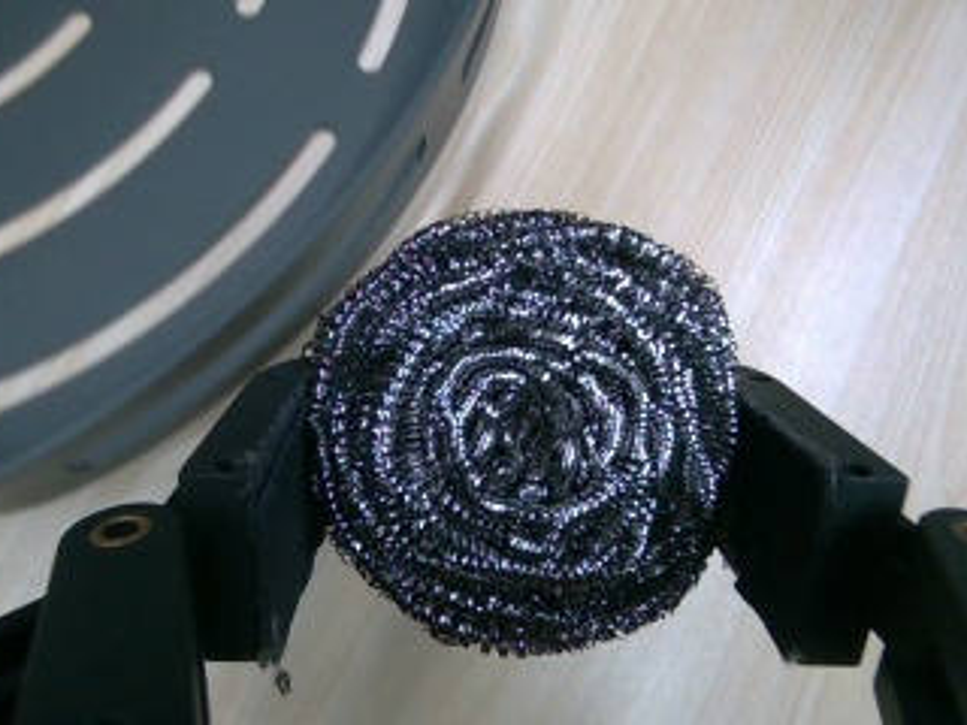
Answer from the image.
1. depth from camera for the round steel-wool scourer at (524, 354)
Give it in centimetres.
~8.1 centimetres
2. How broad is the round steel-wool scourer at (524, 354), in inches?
~2.1 inches
